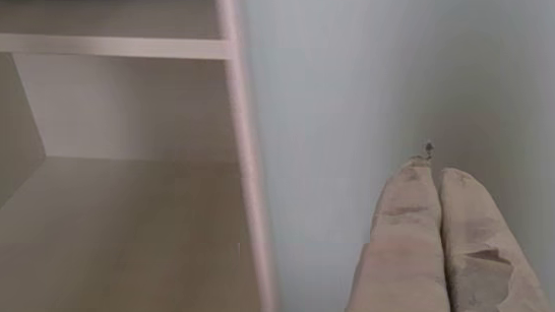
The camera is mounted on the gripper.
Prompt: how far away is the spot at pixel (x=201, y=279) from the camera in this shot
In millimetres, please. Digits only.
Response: 939

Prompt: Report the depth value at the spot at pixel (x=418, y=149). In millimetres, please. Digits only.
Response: 487

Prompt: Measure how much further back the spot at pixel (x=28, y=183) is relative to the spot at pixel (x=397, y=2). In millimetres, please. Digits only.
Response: 702

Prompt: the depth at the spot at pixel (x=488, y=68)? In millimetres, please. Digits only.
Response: 444

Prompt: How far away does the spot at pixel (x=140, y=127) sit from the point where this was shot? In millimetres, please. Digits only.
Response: 1129

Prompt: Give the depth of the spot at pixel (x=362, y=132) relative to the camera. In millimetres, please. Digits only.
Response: 486

